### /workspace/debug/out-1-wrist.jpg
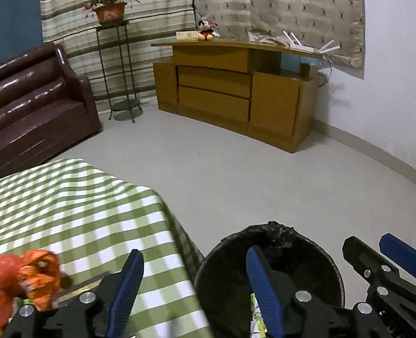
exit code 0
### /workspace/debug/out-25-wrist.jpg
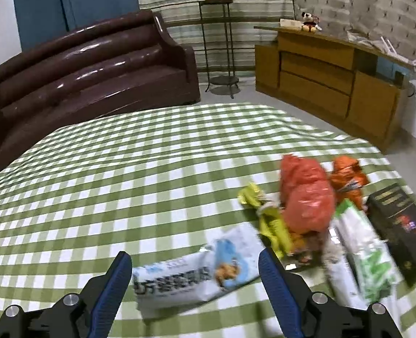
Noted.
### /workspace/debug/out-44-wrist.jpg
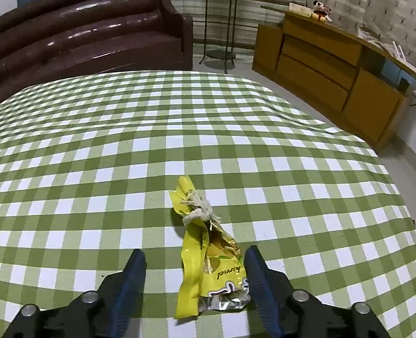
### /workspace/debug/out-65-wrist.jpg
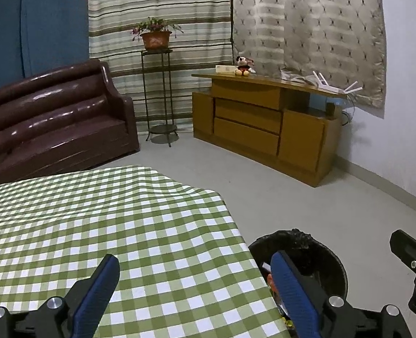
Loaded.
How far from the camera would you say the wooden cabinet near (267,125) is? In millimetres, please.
~1557 mm

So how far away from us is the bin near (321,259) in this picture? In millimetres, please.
~386 mm

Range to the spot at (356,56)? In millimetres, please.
~1259 mm

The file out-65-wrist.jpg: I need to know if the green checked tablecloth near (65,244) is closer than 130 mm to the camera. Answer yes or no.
no

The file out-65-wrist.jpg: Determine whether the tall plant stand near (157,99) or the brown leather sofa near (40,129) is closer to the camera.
the brown leather sofa

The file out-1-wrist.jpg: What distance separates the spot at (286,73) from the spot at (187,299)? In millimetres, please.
~1471 mm

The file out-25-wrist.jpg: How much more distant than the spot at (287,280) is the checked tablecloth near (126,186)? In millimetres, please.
~156 mm

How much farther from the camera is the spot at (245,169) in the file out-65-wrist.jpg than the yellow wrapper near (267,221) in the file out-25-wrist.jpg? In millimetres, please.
1499 mm

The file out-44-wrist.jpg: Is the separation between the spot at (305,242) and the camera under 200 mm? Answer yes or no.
yes

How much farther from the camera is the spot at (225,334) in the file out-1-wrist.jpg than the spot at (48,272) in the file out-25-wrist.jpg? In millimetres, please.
98 mm

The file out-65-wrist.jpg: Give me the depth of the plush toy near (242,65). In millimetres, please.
~1783 mm

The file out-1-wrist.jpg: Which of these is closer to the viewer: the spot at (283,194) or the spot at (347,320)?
the spot at (347,320)

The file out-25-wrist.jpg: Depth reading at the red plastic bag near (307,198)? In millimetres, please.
~138 mm

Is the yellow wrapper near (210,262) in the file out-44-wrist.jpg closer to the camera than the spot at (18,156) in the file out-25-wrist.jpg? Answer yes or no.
yes

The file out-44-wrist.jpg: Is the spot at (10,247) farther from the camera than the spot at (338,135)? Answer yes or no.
no

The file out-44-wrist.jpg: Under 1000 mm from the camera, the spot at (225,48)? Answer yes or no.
no

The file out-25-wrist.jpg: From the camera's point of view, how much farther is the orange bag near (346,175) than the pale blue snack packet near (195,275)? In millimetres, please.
~43 mm

